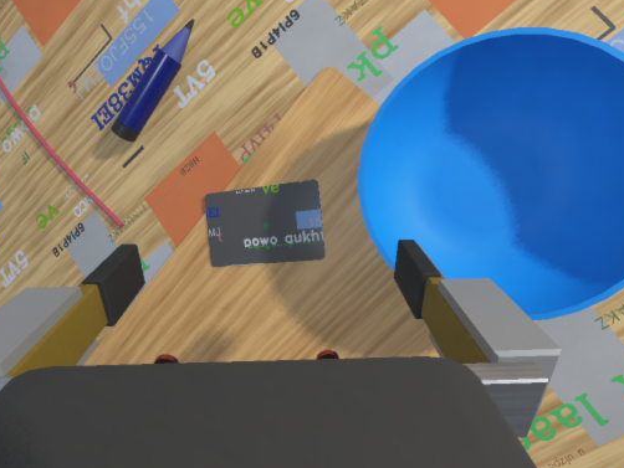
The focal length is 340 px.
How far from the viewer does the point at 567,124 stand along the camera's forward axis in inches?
7.12

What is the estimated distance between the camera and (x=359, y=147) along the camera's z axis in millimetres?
218

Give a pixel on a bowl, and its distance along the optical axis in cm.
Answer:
[528, 166], 19.2 cm

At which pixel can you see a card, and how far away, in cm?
(265,225), 23.6 cm

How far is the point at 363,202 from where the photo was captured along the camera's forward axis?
180mm

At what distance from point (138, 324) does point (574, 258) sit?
29.2cm

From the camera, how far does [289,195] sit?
9.07 inches

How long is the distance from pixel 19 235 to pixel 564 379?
1.393ft

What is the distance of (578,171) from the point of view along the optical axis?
18.3 centimetres

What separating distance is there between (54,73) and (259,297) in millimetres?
260

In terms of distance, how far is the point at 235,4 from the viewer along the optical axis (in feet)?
0.775

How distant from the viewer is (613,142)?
0.170 metres

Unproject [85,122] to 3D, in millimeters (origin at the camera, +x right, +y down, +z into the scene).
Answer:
(-188, -93, 273)

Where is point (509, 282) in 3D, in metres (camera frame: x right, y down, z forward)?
(0.105, 0.026, 0.185)

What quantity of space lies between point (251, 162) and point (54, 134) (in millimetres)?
187

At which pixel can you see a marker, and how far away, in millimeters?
[152, 86], 237 millimeters

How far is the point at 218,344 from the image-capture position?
0.820ft
